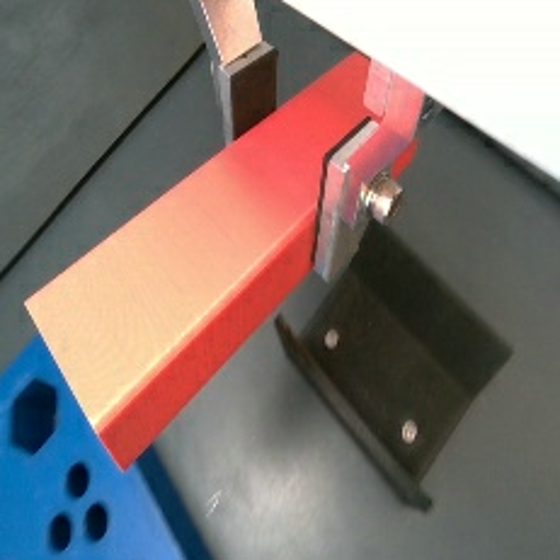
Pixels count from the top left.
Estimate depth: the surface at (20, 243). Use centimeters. 36.8 cm
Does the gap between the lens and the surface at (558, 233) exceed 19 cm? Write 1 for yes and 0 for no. 1
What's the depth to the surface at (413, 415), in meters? 0.283 m
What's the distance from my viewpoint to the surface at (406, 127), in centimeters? 11.4 cm
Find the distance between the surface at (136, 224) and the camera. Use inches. 4.8 in
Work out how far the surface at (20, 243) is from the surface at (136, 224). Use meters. 0.326 m
